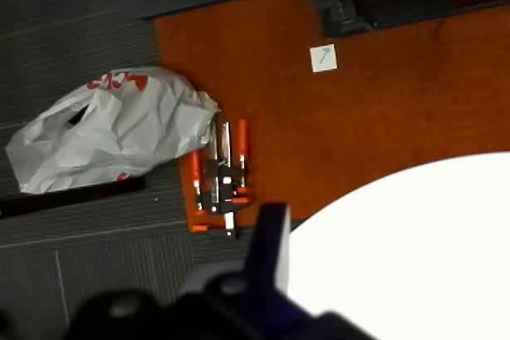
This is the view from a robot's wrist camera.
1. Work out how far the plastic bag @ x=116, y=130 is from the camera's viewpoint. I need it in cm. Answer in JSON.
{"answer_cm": 115.8}
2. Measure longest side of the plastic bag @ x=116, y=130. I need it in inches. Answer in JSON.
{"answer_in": 15.7}
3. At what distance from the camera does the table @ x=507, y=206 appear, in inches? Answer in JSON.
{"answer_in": 19.1}
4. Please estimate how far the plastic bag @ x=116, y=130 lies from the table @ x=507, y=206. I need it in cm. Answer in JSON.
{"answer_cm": 87.7}
